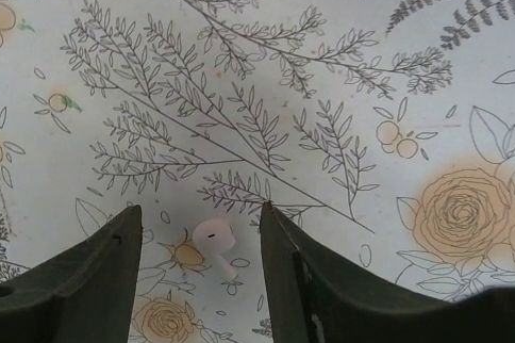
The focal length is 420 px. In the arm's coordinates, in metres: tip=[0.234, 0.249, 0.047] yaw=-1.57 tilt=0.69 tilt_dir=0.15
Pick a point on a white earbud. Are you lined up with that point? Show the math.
White earbud: at (212, 237)
Spot straight below the gripper: (211, 189)
Error right in the image ≈ 0.001 m
Error up in the image ≈ -0.022 m
Image right, in the arm's axes = (cos(yaw), sin(yaw)) = (cos(-1.57), sin(-1.57)) = (0.001, -1.000)
Image up, in the arm's axes = (-sin(yaw), cos(yaw)) = (1.000, 0.001)
Move = error right × image right + error up × image up = 0.001 × (0.001, -1.000) + (-0.022) × (1.000, 0.001) = (-0.022, -0.001) m
Target = tip + move = (0.234, 0.249) + (-0.022, -0.001) = (0.212, 0.248) m
Distance to move = √((-0.022)² + (-0.001)²) = 0.022 m
Lined up (within 0.02 m)? 0.022 ≥ 0.02, so no
